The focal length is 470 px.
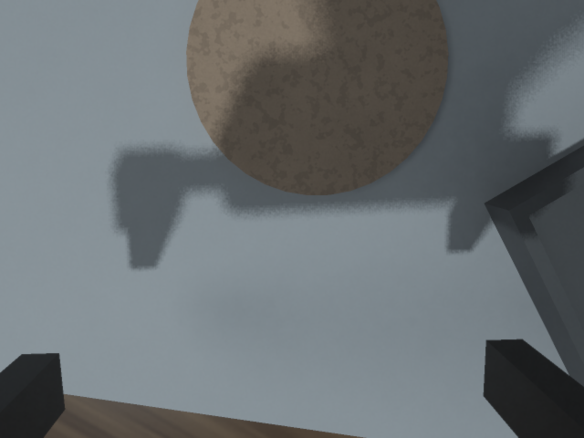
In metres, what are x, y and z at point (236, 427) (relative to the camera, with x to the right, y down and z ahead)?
(-0.023, 0.085, 0.194)

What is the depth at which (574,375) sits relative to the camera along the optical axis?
0.642ft

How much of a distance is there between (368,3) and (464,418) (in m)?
0.17

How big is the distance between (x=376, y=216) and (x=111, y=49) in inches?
4.41

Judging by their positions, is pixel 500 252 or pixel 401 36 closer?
pixel 401 36

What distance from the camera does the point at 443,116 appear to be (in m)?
0.18

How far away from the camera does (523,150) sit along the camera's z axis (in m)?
0.18

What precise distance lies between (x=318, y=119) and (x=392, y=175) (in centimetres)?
3.6

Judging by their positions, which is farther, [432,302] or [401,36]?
[432,302]

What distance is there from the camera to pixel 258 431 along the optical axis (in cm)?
19.5

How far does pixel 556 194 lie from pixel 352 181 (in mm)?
70

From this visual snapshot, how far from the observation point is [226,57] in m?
0.16

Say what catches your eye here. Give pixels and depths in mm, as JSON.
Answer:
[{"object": "coaster", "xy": [317, 86], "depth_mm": 167}]

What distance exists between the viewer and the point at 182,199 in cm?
17.3

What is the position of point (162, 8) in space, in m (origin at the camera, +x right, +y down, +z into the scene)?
(-0.044, -0.072, 0.161)

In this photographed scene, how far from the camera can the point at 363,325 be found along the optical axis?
0.619 ft

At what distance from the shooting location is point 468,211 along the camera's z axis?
0.18 m
